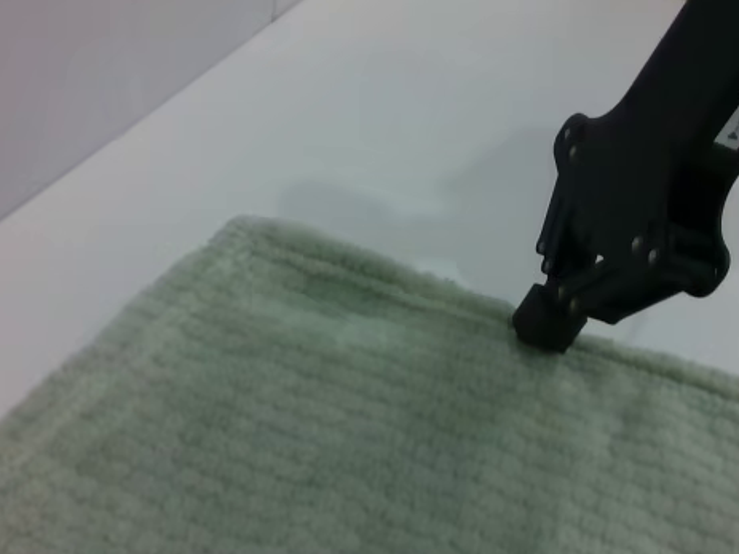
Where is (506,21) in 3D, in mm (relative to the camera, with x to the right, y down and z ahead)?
(82, -153, 598)

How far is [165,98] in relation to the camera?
0.487m

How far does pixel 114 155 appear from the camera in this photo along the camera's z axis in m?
0.448

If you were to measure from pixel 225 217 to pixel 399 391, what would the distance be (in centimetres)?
12.9

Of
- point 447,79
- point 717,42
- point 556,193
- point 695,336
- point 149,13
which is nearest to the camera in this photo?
point 717,42

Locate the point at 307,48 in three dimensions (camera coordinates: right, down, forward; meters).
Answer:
(-0.035, -0.127, 0.548)

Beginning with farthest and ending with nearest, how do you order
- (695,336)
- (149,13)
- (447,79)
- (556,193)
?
(447,79)
(149,13)
(695,336)
(556,193)

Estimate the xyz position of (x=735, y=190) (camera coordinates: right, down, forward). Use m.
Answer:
(0.174, -0.041, 0.475)

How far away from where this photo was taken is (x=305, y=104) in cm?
49.9

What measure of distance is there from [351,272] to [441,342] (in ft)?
0.158

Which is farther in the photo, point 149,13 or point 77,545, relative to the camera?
point 149,13

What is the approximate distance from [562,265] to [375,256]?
0.292 ft

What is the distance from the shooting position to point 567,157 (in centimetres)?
31.1

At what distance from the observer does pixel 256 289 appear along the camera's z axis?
37.1 cm

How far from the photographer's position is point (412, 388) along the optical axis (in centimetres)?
33.6

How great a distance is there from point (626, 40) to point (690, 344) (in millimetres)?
265

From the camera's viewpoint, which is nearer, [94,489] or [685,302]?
[94,489]

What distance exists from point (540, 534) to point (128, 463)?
0.129m

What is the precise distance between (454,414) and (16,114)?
213 mm

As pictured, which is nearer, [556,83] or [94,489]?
[94,489]

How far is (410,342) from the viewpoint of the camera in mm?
354

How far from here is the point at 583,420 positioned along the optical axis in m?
0.331

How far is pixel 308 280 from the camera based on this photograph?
37.6 cm
